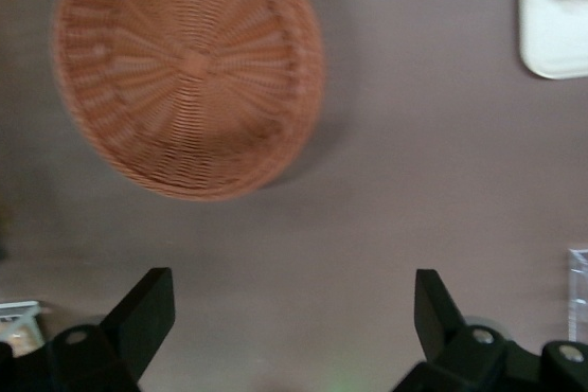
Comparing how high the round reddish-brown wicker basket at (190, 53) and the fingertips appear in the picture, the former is higher.
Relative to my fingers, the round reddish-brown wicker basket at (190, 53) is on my left.
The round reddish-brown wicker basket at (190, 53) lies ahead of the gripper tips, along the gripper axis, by 31.8 centimeters.
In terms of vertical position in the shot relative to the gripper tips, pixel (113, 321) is further down.
